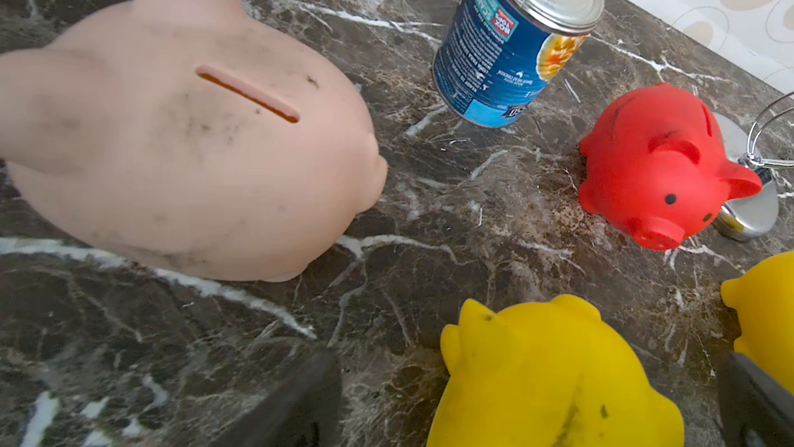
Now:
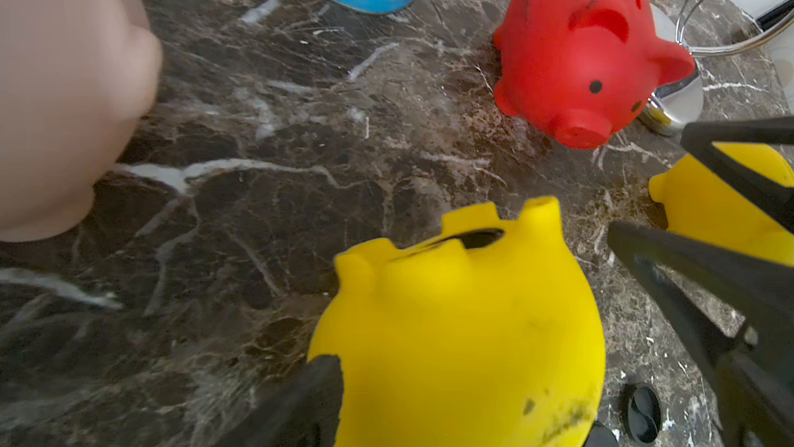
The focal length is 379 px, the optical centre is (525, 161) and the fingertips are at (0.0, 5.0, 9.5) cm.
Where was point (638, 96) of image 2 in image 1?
[709, 209]
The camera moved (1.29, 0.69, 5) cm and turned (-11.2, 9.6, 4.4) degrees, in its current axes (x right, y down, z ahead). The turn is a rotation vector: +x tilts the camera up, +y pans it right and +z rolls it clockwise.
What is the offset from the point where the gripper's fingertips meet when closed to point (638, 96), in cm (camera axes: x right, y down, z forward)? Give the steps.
In image 1: (709, 209)
Lens distortion: small, but non-square pixels can throw off triangulation
Depth by eye ≈ 22.9 cm
Right of the camera ≈ 6.8 cm
Down from the camera ≈ -3.7 cm
Offset = (right, down, depth) − fingertips = (6.8, -3.7, 22.9) − (0.0, 5.0, 9.5) = (6.8, -8.7, 13.4) cm
If I closed now, would that point be between the fingertips? no
